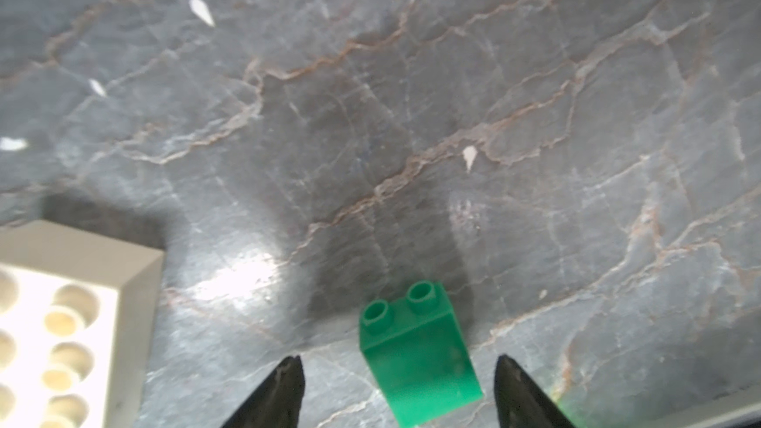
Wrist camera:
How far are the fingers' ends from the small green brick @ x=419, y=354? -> 0.3 inches
